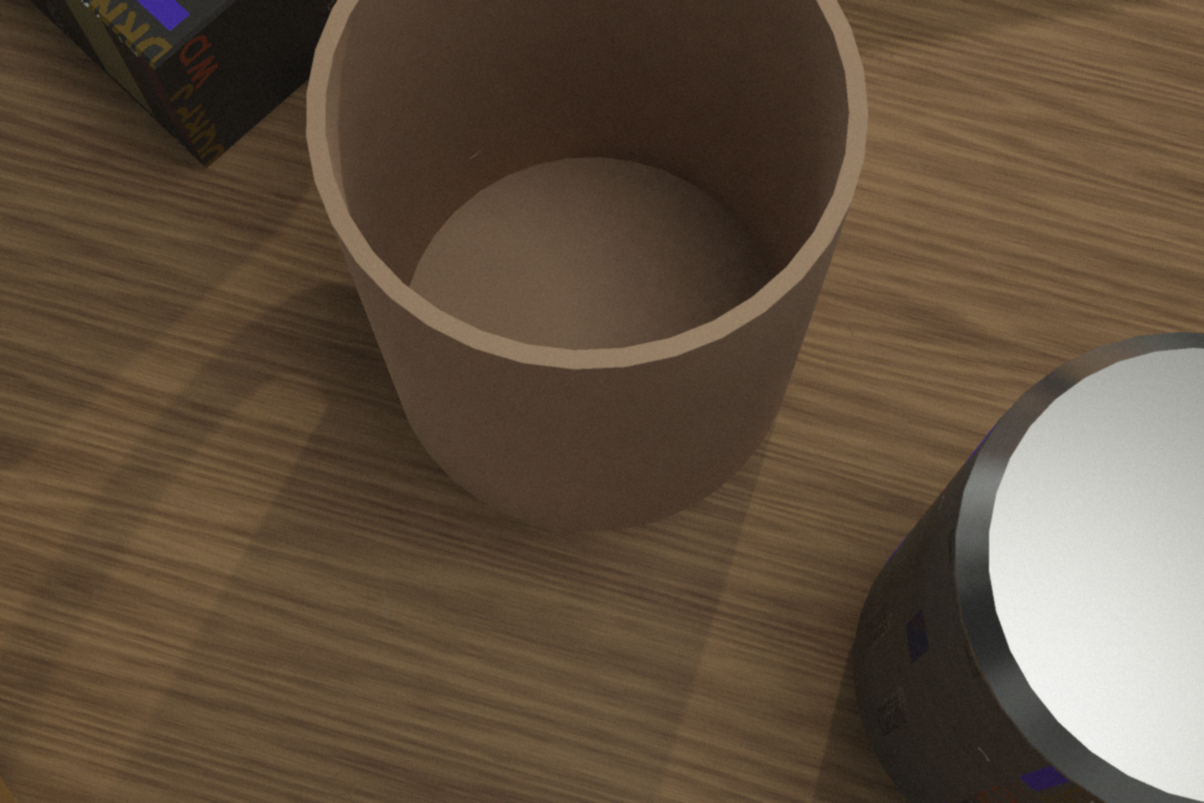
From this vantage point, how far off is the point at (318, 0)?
Around 0.358 m.
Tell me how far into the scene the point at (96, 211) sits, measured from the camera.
Close to 0.370 m.
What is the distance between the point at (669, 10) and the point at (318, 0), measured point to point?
Roughly 0.092 m in a straight line.
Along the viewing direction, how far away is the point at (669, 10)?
Its depth is about 0.304 m.
